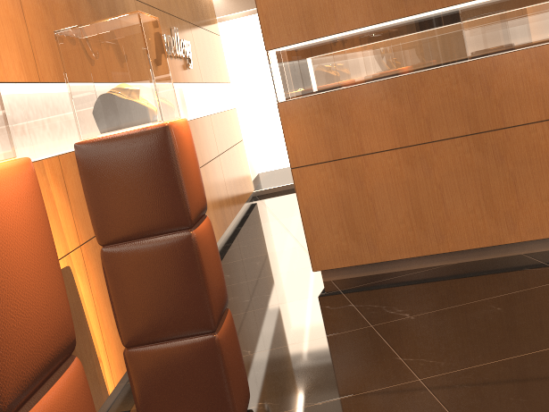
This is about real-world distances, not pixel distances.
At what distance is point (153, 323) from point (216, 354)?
32cm

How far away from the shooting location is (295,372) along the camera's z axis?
4.41 m

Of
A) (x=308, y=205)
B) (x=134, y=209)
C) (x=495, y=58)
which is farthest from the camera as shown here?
(x=308, y=205)

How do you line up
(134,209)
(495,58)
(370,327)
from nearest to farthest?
(134,209), (370,327), (495,58)

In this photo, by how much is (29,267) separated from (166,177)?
1.84 meters

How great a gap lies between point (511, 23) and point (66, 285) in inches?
139

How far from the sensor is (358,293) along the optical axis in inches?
226

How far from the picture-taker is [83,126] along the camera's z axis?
138 inches

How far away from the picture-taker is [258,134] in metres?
12.6

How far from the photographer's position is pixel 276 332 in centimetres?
521

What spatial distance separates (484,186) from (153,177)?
309 cm

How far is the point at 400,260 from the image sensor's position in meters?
6.11

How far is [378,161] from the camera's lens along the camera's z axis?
596cm

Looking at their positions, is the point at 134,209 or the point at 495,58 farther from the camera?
the point at 495,58

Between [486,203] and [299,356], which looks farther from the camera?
[486,203]

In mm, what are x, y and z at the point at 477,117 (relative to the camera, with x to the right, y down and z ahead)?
(1442, -631, 5721)

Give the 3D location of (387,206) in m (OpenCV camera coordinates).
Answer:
(0.85, 0.01, 6.00)

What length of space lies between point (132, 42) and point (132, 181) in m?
0.61

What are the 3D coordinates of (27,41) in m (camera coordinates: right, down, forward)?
(-1.32, -0.87, 4.14)

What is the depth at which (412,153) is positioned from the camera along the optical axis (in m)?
5.88

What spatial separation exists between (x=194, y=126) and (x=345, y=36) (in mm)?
3040

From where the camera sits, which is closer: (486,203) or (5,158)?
(5,158)

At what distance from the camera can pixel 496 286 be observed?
5222 millimetres
